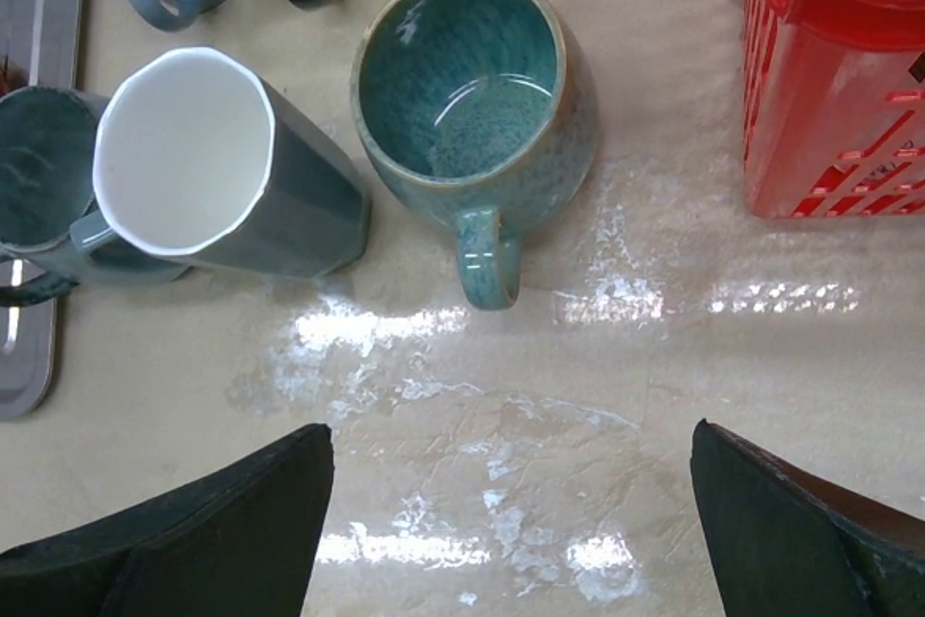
How far forward is the grey-blue mug located at (169,3), measured from the fingertips along where the gripper points? Reply in plain English.
=> Something like 26.0 cm.
How far is it, along the gripper's heading, from the fingertips to the teal glazed mug located at (474,101)? Reply in plain English.
=> About 22.7 cm, forward only.
Lateral shift needed to align the end effector with the teal glazed mug located at (474,101)? Reply in plain English.
=> My estimate is 2.1 cm left.
Which way, and how far, should the hand shift sideways to be centered on the grey-blue mug located at (169,3)? Reply in plain English.
=> Around 17.7 cm left.
How far is the handle located at (488,260) beyond where the jaws currently end, along the gripper axis? Reply in plain English.
=> 11.4 cm in the pointing direction.
Relative to my fingertips, how far to the side is the handle located at (488,260)? Reply in plain English.
=> It comes to 1.0 cm left.
